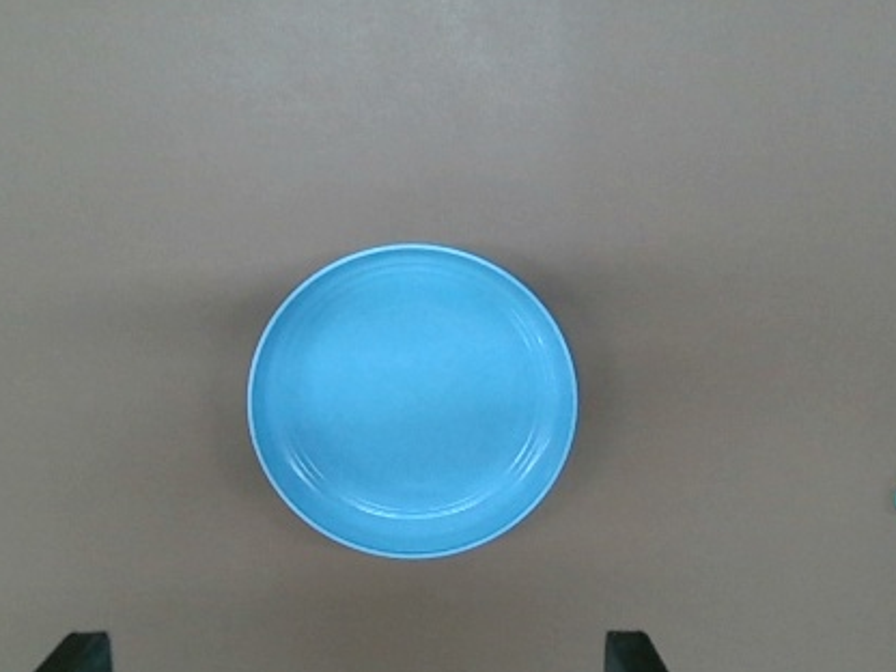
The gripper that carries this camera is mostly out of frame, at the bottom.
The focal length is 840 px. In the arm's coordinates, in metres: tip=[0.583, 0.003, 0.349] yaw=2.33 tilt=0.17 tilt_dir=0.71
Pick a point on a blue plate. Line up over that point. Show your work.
Blue plate: at (414, 395)
Going straight down, the gripper lands at: (400, 291)
Error right in the picture ≈ 0.007 m
Error up in the picture ≈ -0.066 m
Picture right, in the arm's axes = (cos(yaw), sin(yaw)) = (cos(2.33), sin(2.33)) = (-0.688, 0.725)
Picture up, in the arm's axes = (-sin(yaw), cos(yaw)) = (-0.725, -0.688)
Move = error right × picture right + error up × picture up = 0.007 × (-0.688, 0.725) + (-0.066) × (-0.725, -0.688) = (0.043, 0.050) m
Goal = tip + move = (0.583, 0.003) + (0.043, 0.050) = (0.626, 0.053) m
Length of the move = √(0.043² + 0.050²) = 0.066 m
Lined up to begin with (within 0.02 m)? 0.066 ≥ 0.02, so no
